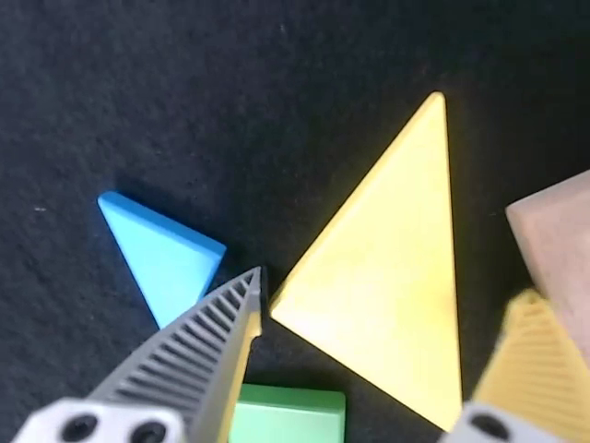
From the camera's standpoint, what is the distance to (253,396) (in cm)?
12.4

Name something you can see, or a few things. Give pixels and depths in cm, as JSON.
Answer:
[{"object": "large yellow triangle", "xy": [396, 249], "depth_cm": 10.8}]

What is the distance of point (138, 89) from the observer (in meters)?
0.104

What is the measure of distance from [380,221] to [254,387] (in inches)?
2.52

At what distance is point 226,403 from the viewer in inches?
3.48

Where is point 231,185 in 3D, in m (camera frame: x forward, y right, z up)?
(0.110, -0.014, 0.008)

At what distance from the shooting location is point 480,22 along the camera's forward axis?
9.2 cm

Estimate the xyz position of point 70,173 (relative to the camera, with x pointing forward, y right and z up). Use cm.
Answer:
(11.3, -5.7, 1.1)

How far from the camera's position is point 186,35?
0.324 feet

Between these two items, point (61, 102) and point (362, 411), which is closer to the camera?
point (61, 102)

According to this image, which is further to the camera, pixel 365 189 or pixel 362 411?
pixel 362 411

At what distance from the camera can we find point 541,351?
0.301 feet

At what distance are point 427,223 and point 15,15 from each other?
113 mm

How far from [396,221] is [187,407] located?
6.4 cm

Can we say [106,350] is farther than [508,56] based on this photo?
Yes

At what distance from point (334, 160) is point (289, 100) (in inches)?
0.72

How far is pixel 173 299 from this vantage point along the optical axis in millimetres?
113

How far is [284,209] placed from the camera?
0.363 feet
